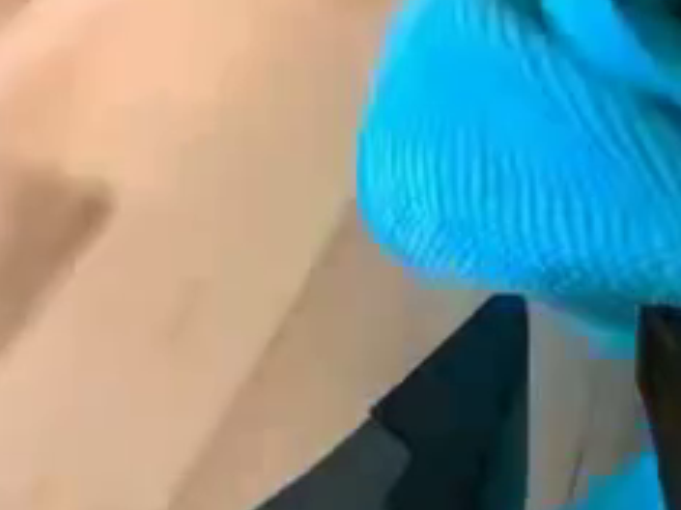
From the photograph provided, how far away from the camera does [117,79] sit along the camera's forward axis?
25.0 cm

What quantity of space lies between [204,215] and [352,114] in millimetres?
44

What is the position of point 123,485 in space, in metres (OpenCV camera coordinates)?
(-0.038, 0.042, 0.185)

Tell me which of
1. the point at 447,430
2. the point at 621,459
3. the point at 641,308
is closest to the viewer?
the point at 447,430

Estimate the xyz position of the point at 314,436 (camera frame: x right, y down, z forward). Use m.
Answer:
(-0.004, 0.034, 0.186)

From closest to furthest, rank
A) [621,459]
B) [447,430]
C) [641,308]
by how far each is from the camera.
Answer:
1. [447,430]
2. [641,308]
3. [621,459]

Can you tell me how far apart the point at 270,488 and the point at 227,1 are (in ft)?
0.466

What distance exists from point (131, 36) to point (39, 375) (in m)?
0.101

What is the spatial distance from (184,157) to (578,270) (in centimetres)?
13.8

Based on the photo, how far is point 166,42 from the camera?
0.257 metres

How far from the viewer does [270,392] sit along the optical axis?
192mm

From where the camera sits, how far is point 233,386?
0.636ft

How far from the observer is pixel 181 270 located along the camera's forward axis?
21.3cm

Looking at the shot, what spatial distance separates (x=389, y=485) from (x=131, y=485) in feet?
0.429

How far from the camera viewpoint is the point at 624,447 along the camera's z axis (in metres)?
0.175

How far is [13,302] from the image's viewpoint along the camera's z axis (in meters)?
0.213

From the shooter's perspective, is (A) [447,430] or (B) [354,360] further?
(B) [354,360]

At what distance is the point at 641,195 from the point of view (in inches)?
4.42

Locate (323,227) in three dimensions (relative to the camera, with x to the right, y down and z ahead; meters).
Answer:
(-0.003, -0.006, 0.215)

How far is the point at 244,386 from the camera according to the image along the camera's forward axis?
194 mm

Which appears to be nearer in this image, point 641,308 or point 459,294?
point 641,308

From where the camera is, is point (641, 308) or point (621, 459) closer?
point (641, 308)
